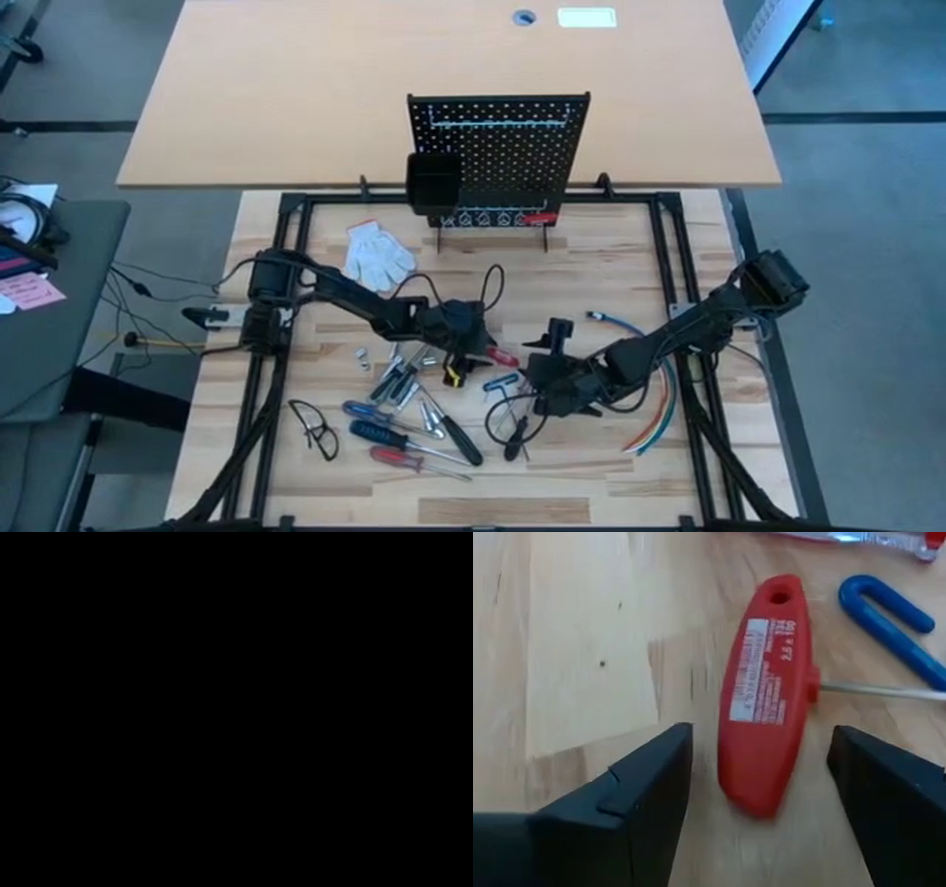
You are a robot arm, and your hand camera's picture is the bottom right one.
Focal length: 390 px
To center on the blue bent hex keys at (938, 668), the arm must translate right.
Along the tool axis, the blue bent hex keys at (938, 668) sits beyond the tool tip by 9 mm.
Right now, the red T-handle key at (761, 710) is 16 mm from the gripper tips.
